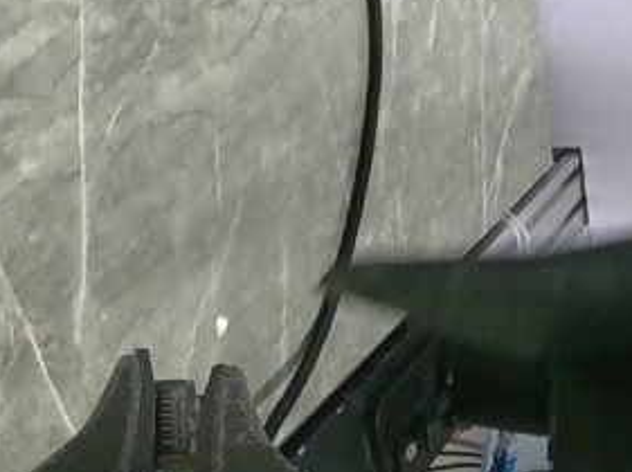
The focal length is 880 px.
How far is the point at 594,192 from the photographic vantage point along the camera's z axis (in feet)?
2.56

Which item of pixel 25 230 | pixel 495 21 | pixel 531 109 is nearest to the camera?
pixel 25 230

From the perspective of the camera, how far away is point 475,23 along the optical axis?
1.932 ft

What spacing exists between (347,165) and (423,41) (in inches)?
4.42

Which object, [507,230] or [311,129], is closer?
[311,129]

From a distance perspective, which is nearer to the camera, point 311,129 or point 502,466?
point 311,129

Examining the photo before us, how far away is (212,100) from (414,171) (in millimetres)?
188

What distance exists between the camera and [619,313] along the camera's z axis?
0.19m

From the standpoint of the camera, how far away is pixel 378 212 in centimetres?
48.9

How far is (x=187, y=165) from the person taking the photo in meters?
0.35

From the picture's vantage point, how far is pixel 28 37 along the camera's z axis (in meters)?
0.28

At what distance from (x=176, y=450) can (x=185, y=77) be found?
268 millimetres

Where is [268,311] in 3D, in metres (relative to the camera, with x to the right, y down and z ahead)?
(-0.022, 0.035, 0.405)

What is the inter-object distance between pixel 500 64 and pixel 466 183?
9.8cm

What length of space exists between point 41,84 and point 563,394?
7.49 inches

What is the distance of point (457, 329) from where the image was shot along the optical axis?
0.21 metres

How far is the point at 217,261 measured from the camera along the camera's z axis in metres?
0.37

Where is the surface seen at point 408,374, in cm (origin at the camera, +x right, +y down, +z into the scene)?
(5.1, 7.8, 50.0)

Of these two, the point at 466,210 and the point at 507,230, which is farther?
the point at 507,230

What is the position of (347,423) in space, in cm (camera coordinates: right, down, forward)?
(1.6, 9.8, 45.8)

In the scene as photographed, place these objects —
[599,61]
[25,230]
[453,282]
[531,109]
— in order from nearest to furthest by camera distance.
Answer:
[453,282] < [25,230] < [531,109] < [599,61]

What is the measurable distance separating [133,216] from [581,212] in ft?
1.78

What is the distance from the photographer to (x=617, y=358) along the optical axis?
220 mm
